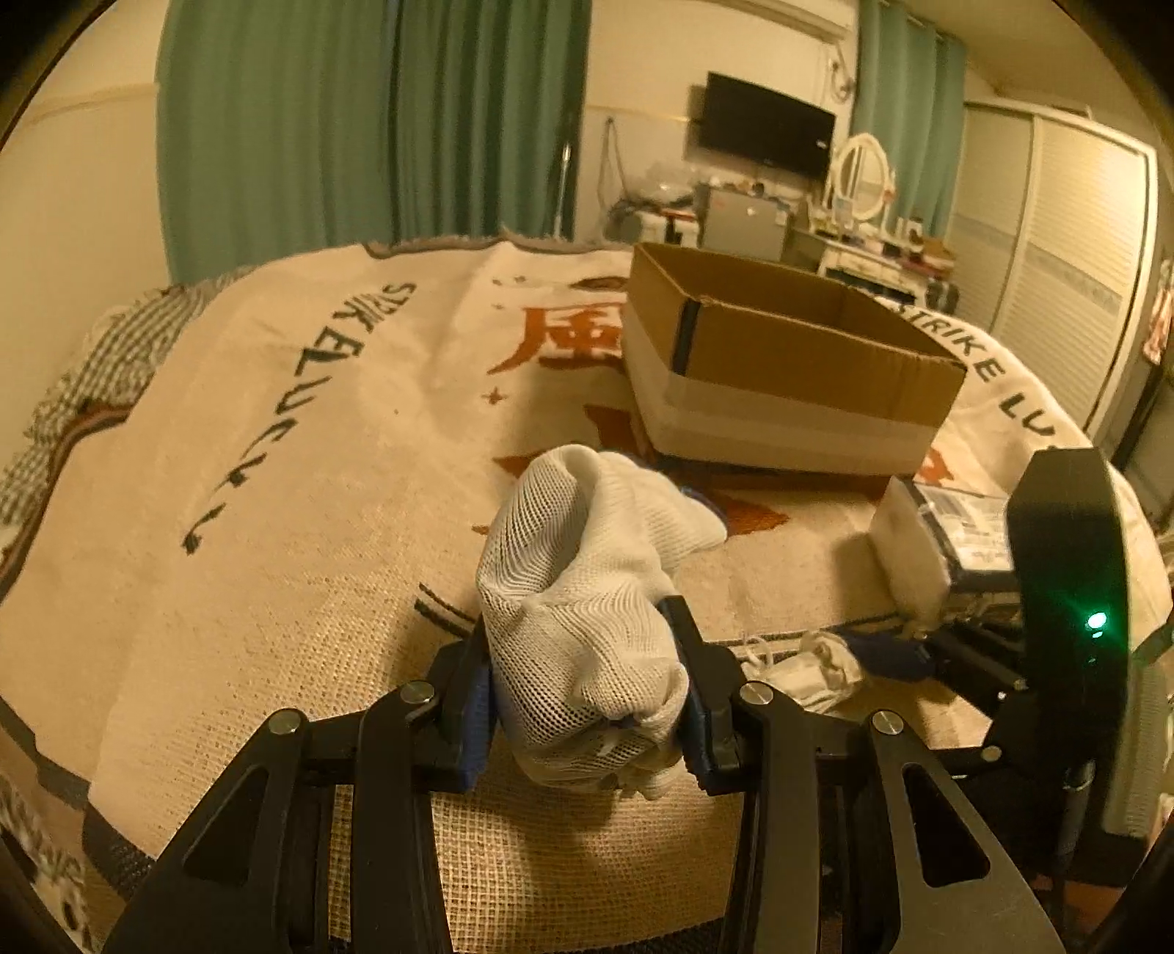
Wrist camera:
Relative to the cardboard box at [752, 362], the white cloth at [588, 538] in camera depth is closer.
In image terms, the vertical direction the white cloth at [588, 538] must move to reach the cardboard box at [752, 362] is up.
